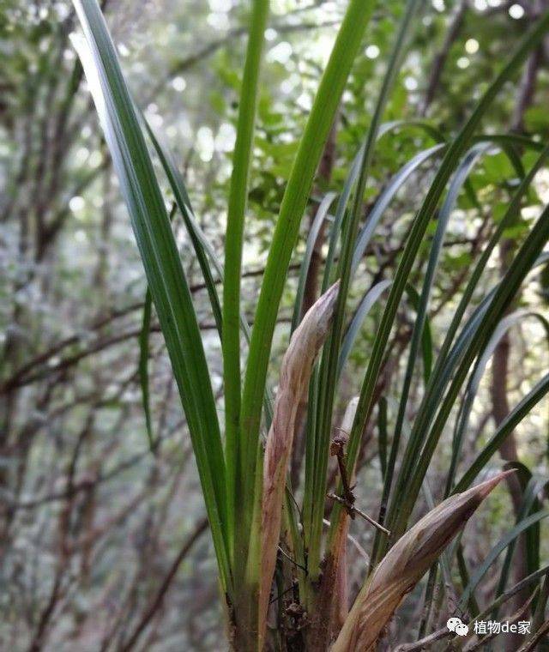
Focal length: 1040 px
Q1. The dried leaf sheath located at (285, 431), the thin twig located at (357, 511): bigger?
A1. The dried leaf sheath.

Q2. how far between the thin twig located at (357, 511) and the dried leaf sheath located at (285, 431)
(in inches)
A2. Roughly 1.8 inches.

Q3. Estimate how far from the lens the thin twig located at (357, 511) is. (in inches)
A3. Roughly 15.6 inches.

